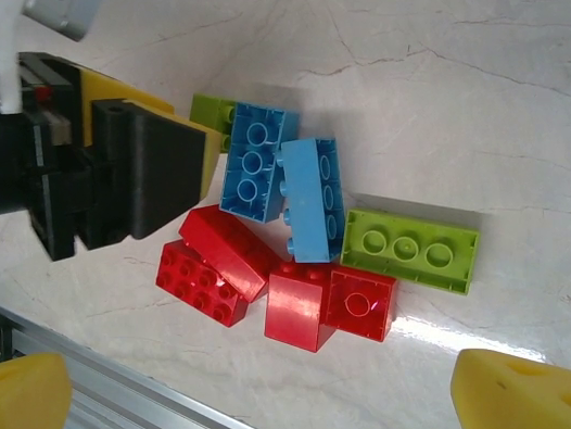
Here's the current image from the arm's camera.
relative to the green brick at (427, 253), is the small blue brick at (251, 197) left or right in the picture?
Left.

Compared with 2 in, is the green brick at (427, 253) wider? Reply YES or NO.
NO.

